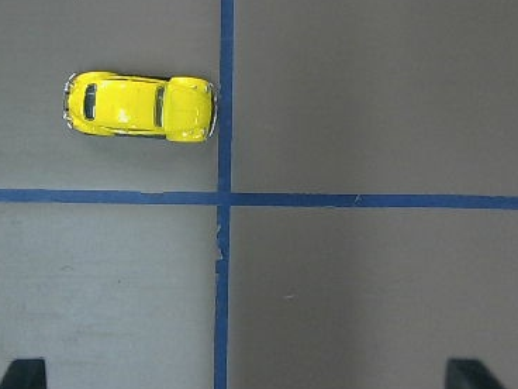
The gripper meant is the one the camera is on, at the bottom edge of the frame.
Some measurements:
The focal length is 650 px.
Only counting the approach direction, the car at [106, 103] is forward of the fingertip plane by 31.5 cm.
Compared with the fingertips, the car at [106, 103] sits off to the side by 7.3 cm to the left.
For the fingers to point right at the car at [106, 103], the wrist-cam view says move up.
